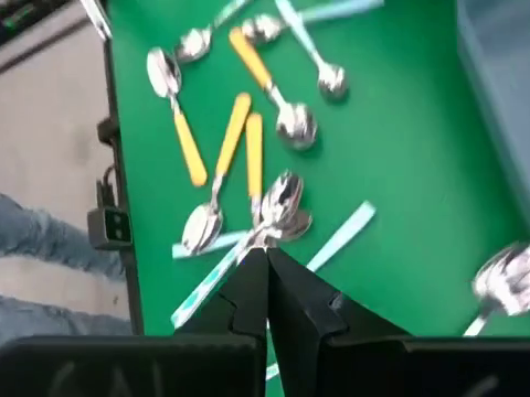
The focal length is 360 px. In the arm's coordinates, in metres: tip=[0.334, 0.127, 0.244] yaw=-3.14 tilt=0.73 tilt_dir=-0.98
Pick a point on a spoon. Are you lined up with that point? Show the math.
Spoon: pixel (516, 277)
Spot straight below the gripper: (361, 275)
Gap right in the image ≈ 0.113 m
Gap up in the image ≈ -0.002 m
Image right, in the arm's axes = (cos(yaw), sin(yaw)) = (cos(-3.14), sin(-3.14)) = (-1.000, -0.002)
Image up, in the arm's axes = (-sin(yaw), cos(yaw)) = (0.002, -1.000)
Move = gap right × image right + gap up × image up = 0.113 × (-1.000, -0.002) + (-0.002) × (0.002, -1.000) = (-0.113, 0.002) m
Goal = tip + move = (0.334, 0.127) + (-0.113, 0.002) = (0.221, 0.129) m
Distance to move = √((-0.113)² + 0.002²) = 0.113 m
Lined up (within 0.02 m)? 0.113 ≥ 0.02, so no
